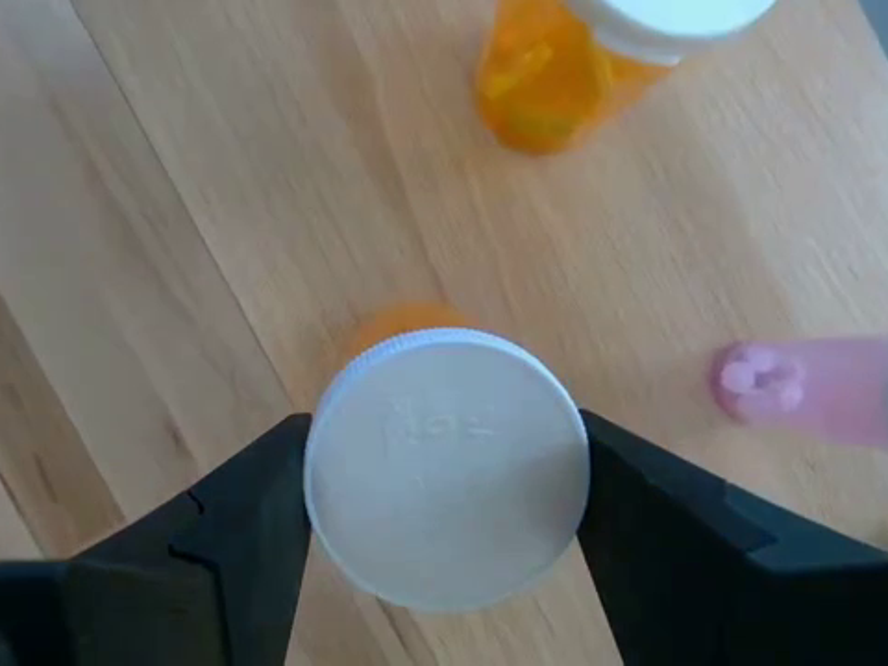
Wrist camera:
The distance from the camera to the white cap seen at column 446, row 446 comes out to 8.7 cm.
To grasp the white cap seen at column 446, row 446, the gripper must open about 4.2 cm.
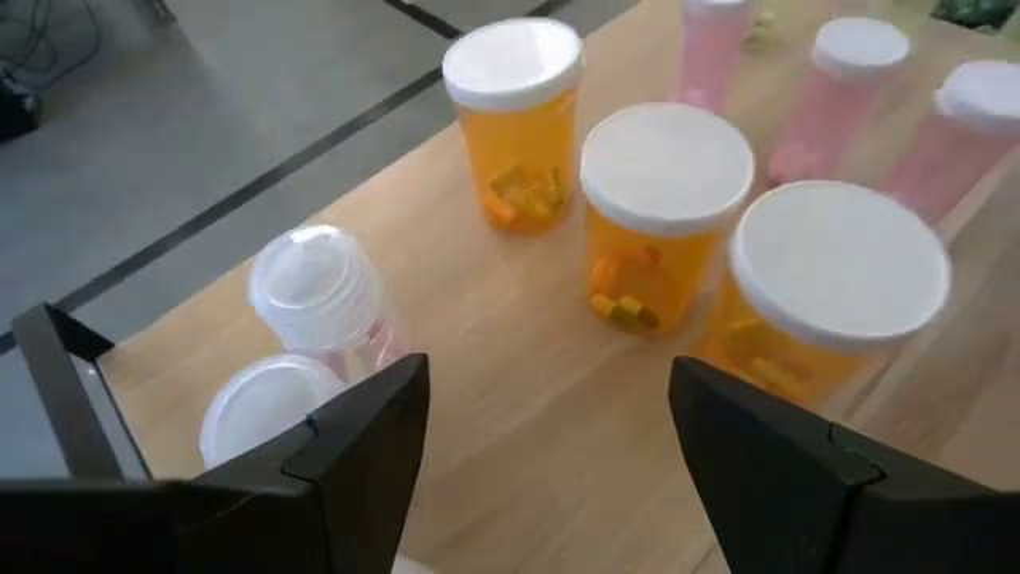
The distance from the camera to the white cap seen at column 666, row 158 comes out to 13.6 cm.
